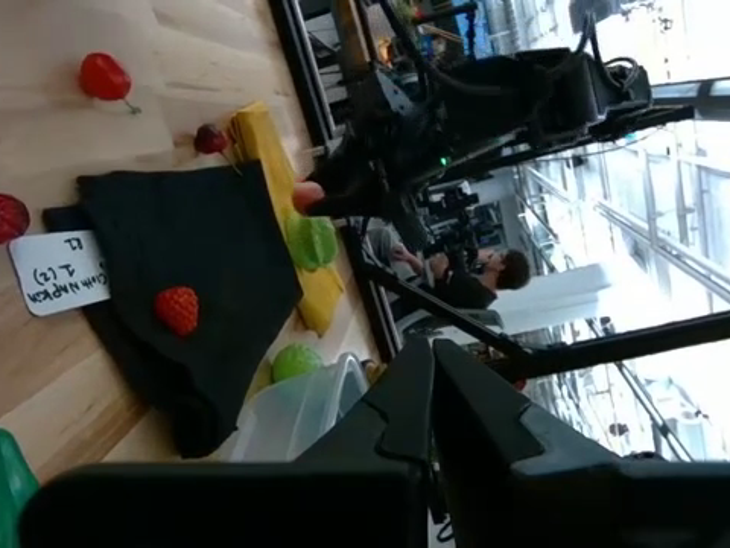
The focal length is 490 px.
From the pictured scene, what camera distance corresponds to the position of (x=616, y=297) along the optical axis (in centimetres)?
354.5

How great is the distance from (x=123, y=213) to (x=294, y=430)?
15.7 centimetres

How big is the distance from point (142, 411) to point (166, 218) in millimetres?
120

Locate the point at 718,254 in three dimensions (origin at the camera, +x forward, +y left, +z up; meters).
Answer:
(3.002, -2.265, 0.122)

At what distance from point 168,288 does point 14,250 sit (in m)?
0.091

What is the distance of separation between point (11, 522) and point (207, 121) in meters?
0.340

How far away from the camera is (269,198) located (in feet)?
1.536

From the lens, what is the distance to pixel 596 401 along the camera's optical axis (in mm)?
3501

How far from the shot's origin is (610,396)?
347.3 centimetres

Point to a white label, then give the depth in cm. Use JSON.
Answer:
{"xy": [61, 277], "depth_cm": 23.4}

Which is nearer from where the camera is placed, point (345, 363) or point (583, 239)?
point (345, 363)

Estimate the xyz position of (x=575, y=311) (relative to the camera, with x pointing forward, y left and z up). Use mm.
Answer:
(3455, -1518, -269)

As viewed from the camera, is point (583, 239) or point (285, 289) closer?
point (285, 289)

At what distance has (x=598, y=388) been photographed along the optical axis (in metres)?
3.528

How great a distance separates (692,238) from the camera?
3.209 m

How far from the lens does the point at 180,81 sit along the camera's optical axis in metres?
0.392

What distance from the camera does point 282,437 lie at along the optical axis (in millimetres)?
298

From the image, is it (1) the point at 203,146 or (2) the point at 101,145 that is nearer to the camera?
(2) the point at 101,145
